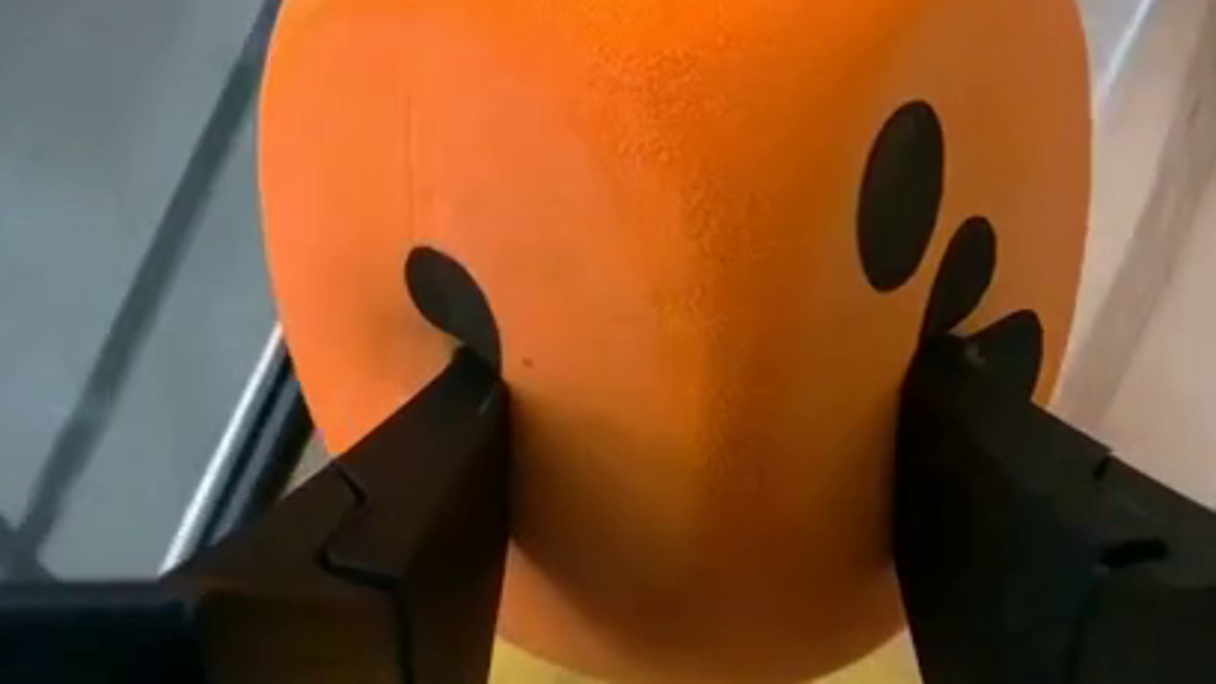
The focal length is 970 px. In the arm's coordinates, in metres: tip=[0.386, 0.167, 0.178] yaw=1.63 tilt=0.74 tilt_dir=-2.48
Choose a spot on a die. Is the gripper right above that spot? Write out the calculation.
Die: at (676, 266)
Going straight down, the gripper lands at: (682, 379)
Offset right in the picture ≈ 0.012 m
Offset up in the picture ≈ 0.006 m
Picture right, in the arm's axes = (cos(yaw), sin(yaw)) = (cos(1.63), sin(1.63)) = (-0.059, 0.998)
Picture up, in the arm's axes = (-sin(yaw), cos(yaw)) = (-0.998, -0.059)
Move = offset right × picture right + offset up × picture up = 0.012 × (-0.059, 0.998) + 0.006 × (-0.998, -0.059) = (-0.007, 0.012) m
Target = tip + move = (0.386, 0.167) + (-0.007, 0.012) = (0.379, 0.179) m
Distance to move = √((-0.007)² + 0.012²) = 0.014 m
Lined up (within 0.02 m)? 0.014 < 0.02, so yes
